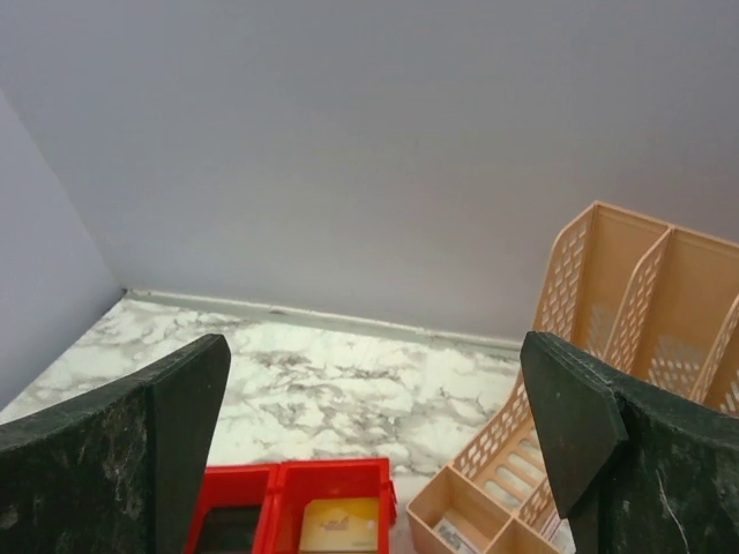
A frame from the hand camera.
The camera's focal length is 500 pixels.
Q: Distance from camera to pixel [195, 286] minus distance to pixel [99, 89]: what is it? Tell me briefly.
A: Behind pixel [99, 89], at a greater camera distance, sits pixel [195, 286], by 0.215 m.
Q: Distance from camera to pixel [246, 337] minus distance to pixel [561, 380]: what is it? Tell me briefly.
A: Behind pixel [561, 380], at a greater camera distance, sits pixel [246, 337], by 0.721 m.
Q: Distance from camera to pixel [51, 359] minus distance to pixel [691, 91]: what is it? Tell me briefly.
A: Behind pixel [691, 91], at a greater camera distance, sits pixel [51, 359], by 0.443 m.
